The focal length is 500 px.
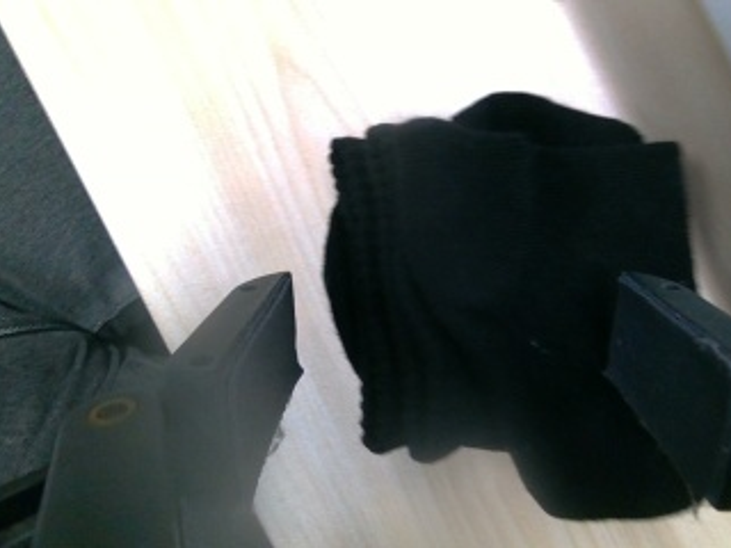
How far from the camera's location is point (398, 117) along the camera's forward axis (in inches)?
5.64

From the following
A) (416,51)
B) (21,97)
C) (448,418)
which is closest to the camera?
(448,418)

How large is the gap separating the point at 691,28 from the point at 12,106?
0.272 metres

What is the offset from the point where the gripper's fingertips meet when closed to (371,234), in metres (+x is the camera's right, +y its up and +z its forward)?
(-0.017, 0.015, 0.001)

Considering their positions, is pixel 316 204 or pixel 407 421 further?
pixel 316 204

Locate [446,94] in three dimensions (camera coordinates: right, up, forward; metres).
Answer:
(0.023, 0.051, 0.141)

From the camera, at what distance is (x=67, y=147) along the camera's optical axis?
15.9 cm

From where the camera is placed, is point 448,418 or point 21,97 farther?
point 21,97

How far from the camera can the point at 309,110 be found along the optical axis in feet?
0.482

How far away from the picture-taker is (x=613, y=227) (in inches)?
4.01

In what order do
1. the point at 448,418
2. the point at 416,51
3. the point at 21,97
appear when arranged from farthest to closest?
the point at 21,97
the point at 416,51
the point at 448,418

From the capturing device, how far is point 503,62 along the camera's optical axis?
0.138m

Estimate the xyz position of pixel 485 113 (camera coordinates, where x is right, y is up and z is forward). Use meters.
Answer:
(0.032, 0.043, 0.131)

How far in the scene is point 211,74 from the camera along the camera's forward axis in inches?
5.94

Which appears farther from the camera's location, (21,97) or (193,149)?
(21,97)

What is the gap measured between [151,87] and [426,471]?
0.462 feet

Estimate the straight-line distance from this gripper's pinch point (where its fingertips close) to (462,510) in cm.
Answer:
7.3

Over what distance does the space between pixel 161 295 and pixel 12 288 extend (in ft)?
0.522

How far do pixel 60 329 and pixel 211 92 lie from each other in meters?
0.193

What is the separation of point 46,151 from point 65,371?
11.1 cm

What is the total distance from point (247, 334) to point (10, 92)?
232mm

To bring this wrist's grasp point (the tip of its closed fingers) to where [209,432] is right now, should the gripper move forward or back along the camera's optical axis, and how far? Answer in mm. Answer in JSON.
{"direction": "back", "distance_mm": 43}

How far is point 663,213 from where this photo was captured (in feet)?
0.327

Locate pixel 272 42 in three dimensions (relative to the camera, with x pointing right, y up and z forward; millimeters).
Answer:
(-27, 68, 148)

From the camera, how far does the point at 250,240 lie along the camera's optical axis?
15.1 cm

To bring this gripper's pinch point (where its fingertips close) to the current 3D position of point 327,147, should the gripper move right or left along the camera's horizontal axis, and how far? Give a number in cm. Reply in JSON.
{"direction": "left", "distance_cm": 2.9}

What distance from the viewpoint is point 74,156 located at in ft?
0.521
